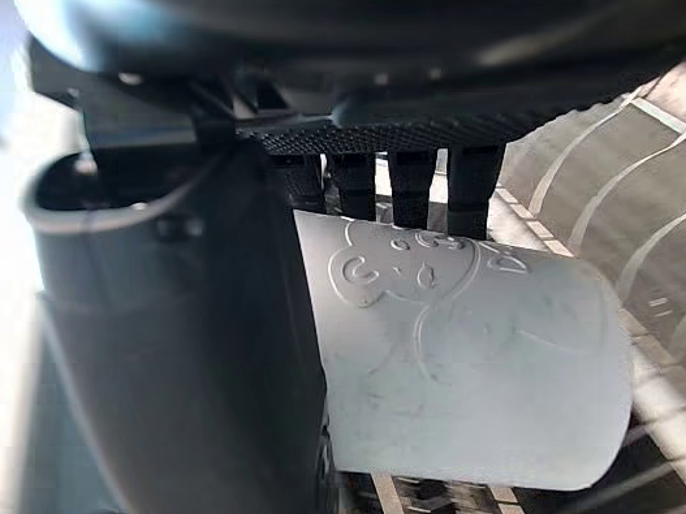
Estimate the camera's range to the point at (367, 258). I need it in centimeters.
9.4 cm or so.
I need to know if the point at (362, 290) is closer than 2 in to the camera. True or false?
false
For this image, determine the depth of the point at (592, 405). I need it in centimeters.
The camera is 8.2 cm from the point at (592, 405).
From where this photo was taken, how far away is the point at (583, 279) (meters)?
Approximately 0.094 m.
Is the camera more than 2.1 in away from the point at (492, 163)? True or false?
true
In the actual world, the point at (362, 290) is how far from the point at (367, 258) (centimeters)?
~0.9 cm
